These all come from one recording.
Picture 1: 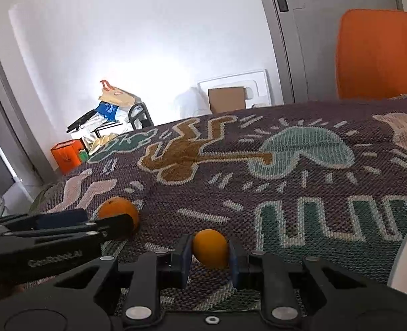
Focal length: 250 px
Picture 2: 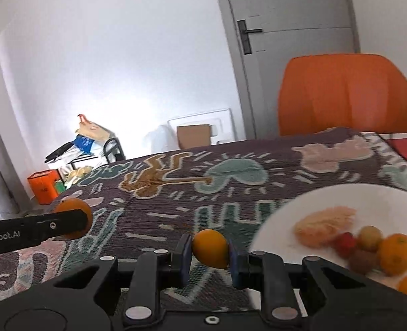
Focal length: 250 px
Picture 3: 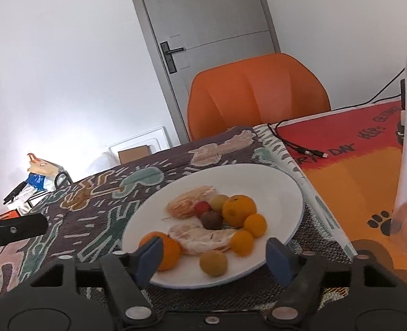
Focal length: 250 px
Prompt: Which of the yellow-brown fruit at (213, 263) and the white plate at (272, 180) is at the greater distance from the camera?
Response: the white plate

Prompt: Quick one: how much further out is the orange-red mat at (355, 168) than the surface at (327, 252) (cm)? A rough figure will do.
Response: roughly 13 centimetres

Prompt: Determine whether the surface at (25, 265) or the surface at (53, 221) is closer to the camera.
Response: the surface at (25, 265)

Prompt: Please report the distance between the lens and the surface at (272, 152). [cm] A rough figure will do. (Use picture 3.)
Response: roughly 42 centimetres

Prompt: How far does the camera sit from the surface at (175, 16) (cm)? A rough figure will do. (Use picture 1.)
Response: roughly 140 centimetres

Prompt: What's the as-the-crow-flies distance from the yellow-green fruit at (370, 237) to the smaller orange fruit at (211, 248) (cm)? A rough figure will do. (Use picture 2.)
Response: roughly 16 centimetres

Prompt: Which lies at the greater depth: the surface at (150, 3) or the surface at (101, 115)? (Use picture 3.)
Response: the surface at (101, 115)

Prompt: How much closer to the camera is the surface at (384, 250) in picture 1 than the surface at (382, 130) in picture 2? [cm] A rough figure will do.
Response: 48 centimetres

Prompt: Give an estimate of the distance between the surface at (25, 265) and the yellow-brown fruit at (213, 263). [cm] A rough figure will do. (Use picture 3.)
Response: roughly 36 centimetres

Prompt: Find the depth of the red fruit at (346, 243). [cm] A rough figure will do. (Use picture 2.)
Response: roughly 19 centimetres

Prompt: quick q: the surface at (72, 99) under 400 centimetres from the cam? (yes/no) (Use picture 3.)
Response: yes

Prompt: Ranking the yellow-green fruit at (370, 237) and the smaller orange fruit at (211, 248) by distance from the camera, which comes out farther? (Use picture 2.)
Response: the yellow-green fruit

